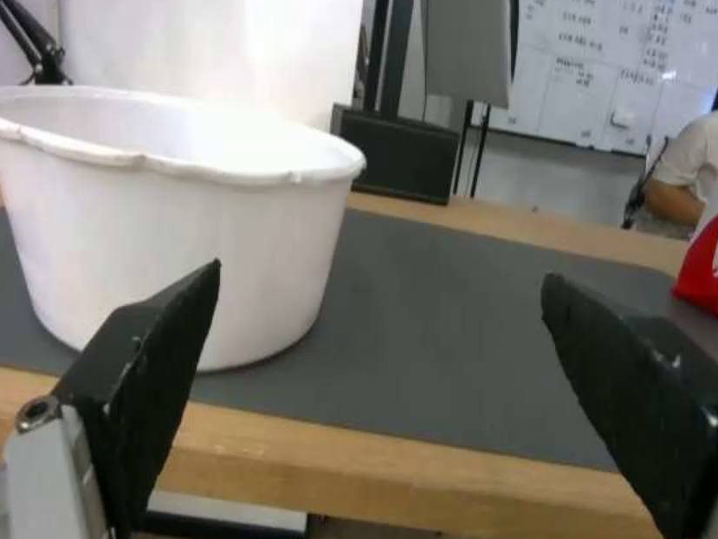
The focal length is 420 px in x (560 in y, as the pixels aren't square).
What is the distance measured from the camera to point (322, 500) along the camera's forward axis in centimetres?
22.0

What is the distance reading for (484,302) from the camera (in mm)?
413

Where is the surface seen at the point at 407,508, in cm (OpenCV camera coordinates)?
(2.6, 9.6, 22.3)

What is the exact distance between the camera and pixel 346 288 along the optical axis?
381 mm

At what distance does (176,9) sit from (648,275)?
82.2 centimetres

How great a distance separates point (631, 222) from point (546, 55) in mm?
1042

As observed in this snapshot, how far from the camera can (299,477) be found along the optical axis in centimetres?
21.5

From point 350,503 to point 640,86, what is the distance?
3367mm

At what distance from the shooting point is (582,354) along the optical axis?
0.363 ft

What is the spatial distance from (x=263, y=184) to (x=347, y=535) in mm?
1134

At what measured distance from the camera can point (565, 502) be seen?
0.742 feet

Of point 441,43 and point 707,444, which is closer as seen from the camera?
point 707,444

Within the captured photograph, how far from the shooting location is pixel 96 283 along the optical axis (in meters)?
0.212

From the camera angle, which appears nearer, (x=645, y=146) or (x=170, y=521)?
(x=170, y=521)

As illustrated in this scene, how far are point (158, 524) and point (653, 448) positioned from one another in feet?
4.190

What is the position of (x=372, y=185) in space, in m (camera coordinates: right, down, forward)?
(0.022, -0.102, 0.687)

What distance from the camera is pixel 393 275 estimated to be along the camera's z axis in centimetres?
42.8

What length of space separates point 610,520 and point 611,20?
124.23 inches

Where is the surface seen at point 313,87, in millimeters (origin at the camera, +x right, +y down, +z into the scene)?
(-85, -253, 790)

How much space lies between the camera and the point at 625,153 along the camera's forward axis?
9.685ft

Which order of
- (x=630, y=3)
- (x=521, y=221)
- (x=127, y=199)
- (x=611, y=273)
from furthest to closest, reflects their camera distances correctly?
(x=630, y=3) > (x=521, y=221) > (x=611, y=273) > (x=127, y=199)

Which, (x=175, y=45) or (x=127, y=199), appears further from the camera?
(x=175, y=45)

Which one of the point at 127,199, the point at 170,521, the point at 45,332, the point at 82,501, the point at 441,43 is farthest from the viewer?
the point at 441,43
